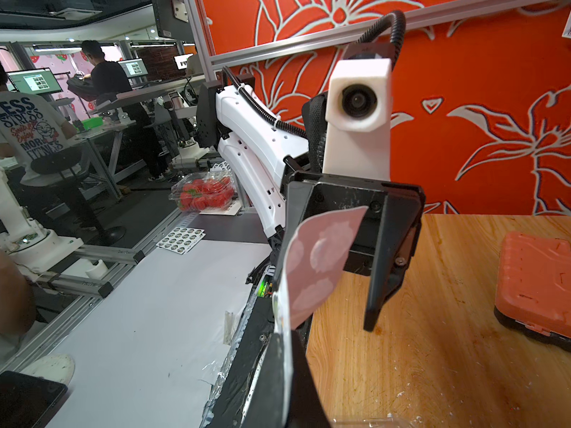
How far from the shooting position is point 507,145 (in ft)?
1.878

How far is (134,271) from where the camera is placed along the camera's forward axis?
2.142 ft

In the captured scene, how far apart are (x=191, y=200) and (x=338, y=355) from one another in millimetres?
679

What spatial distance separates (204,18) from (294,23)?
9.28 inches

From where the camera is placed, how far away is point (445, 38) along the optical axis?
1.647ft

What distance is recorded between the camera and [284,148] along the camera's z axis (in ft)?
1.174

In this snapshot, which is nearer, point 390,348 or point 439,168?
point 390,348

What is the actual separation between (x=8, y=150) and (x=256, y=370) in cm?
249.6

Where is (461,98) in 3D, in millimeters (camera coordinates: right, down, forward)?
(406, -249, 547)

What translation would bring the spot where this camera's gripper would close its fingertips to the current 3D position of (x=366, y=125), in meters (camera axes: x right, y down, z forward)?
(0.055, -0.106, 0.068)

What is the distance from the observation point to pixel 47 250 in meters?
0.688

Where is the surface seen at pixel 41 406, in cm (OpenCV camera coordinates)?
(-39.2, 28.8, 39.0)

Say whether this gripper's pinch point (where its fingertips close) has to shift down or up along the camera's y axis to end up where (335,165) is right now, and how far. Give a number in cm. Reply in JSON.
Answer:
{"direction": "up", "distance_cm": 8.6}

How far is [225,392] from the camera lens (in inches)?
14.85

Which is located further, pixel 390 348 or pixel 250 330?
pixel 250 330

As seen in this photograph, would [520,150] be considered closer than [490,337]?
No

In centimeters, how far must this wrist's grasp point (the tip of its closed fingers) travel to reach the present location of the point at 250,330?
39.7

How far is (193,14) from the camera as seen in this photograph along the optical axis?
0.583 metres

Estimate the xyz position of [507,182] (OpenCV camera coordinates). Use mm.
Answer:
(569, -75, 613)

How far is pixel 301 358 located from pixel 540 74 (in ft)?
2.421

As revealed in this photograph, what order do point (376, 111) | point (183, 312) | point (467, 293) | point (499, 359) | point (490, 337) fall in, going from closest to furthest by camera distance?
1. point (376, 111)
2. point (499, 359)
3. point (490, 337)
4. point (467, 293)
5. point (183, 312)

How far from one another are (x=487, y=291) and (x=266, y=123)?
487 millimetres

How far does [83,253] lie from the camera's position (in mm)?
748

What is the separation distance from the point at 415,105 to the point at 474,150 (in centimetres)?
18.4

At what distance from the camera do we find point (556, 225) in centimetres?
54.4

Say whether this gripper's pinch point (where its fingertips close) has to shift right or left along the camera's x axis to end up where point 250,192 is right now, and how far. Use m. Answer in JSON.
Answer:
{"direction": "left", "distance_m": 0.068}

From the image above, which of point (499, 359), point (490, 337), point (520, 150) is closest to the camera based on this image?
point (499, 359)
